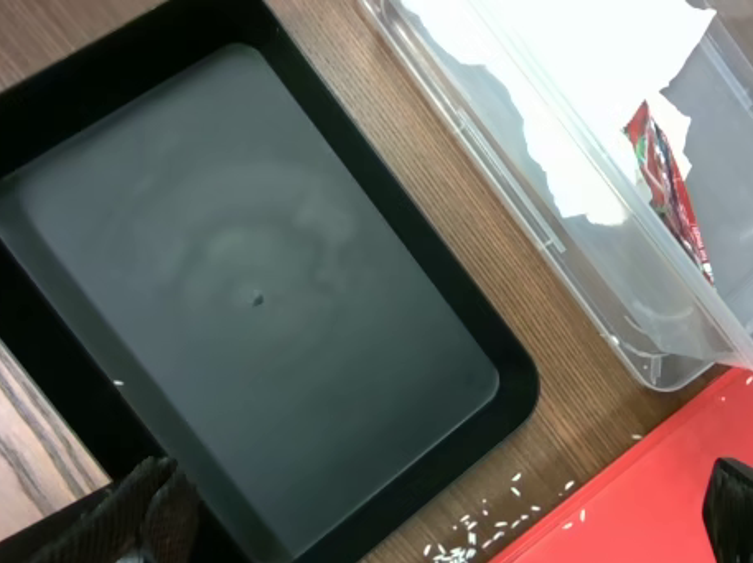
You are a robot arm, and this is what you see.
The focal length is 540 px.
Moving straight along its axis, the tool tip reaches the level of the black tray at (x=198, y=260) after 19.4 cm.
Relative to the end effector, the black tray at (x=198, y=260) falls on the left.
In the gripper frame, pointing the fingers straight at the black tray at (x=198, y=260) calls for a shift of 13.5 cm to the left and 3.6 cm down.
